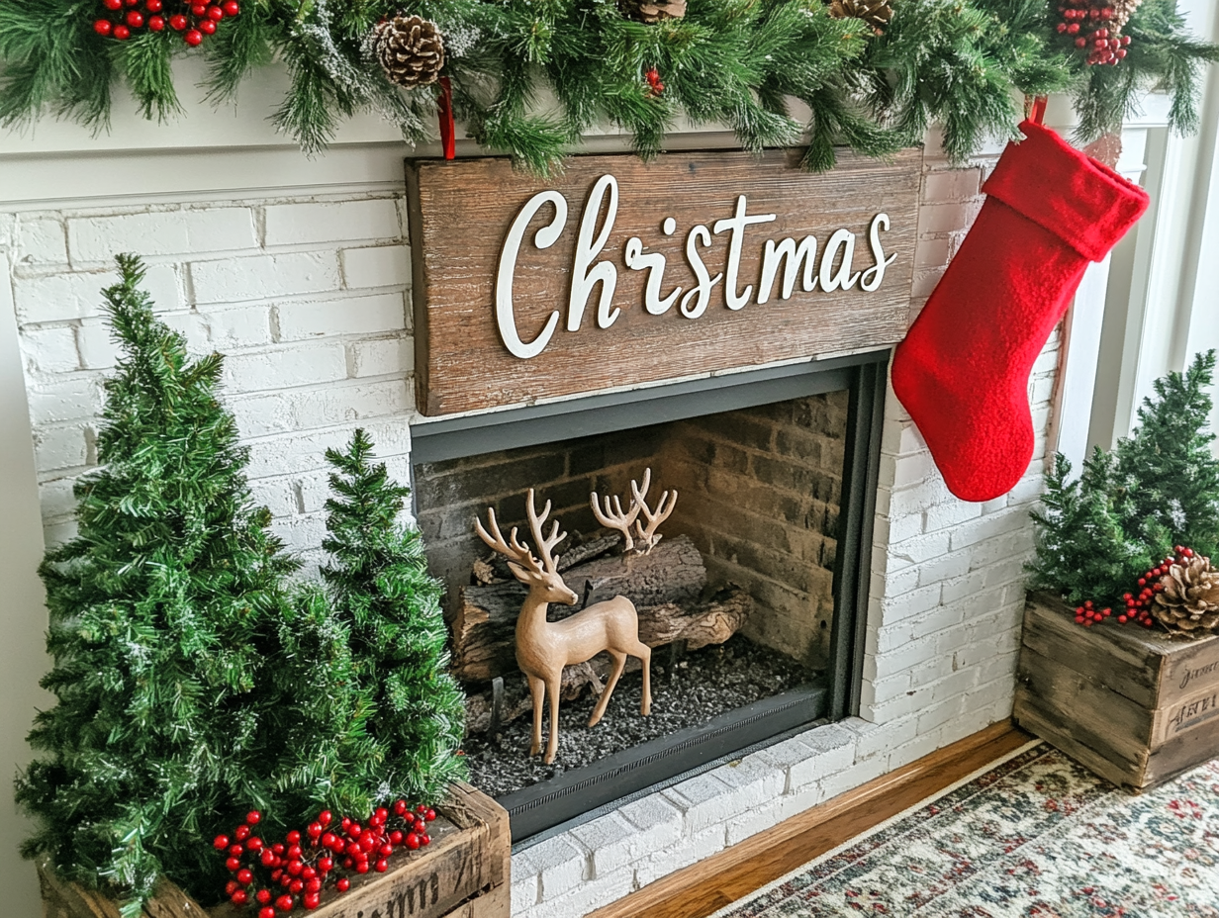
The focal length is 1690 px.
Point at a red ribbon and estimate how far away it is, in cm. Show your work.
Position in the image: (446, 119)
Opposite edges: (444, 77), (450, 158)
Size in the image = √((450 - 444)² + (158 - 77)²) = 81 px
Physical size ≈ 9.1 cm
Distance from the camera = focal length × physical size / size in the image = 1690 × 9.1 / 81 = 189.9 cm
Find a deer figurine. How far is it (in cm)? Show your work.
Position in the image: (567, 632)
Opposite edges: (530, 488), (599, 719)
Size in the image = √((599 - 530)² + (719 - 488)²) = 241 px
Physical size ≈ 33.2 cm
Distance from the camera = focal length × physical size / size in the image = 1690 × 33.2 / 241 = 232.8 cm
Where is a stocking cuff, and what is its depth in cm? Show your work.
Position in the image: (1066, 192)
Opposite edges: (1002, 155), (1129, 229)
Size in the image = √((1129 - 1002)² + (229 - 155)²) = 147 px
Physical size ≈ 19.8 cm
Distance from the camera = focal length × physical size / size in the image = 1690 × 19.8 / 147 = 227.6 cm
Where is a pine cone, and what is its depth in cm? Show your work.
Position in the image: (410, 50)
Opposite edges: (382, 22), (437, 78)
Size in the image = √((437 - 382)² + (78 - 22)²) = 78 px
Physical size ≈ 8.2 cm
Distance from the camera = focal length × physical size / size in the image = 1690 × 8.2 / 78 = 177.7 cm
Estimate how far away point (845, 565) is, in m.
2.517
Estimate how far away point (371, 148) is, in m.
1.898
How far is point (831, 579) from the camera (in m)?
2.551
